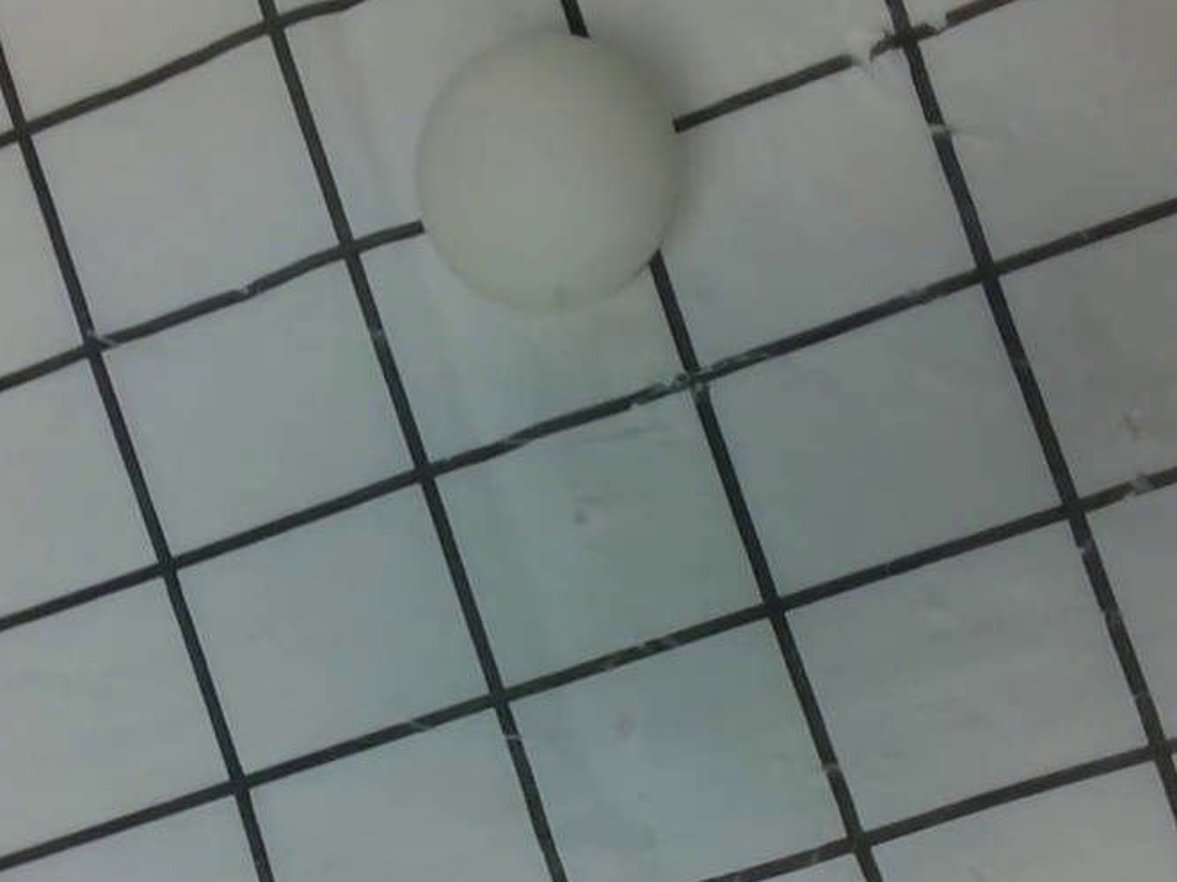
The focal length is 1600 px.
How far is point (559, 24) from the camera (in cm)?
26.4
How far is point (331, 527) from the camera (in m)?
0.27
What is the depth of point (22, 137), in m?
0.28
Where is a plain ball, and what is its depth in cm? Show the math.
Position in the image: (550, 159)
Edge pixels: (416, 171), (678, 171)
Span in the image = 678 - 416 = 262 px
Physical span ≈ 4.1 cm
Depth = focal length * physical span / span in the image = 1600 * 4.1 / 262 = 25.0 cm
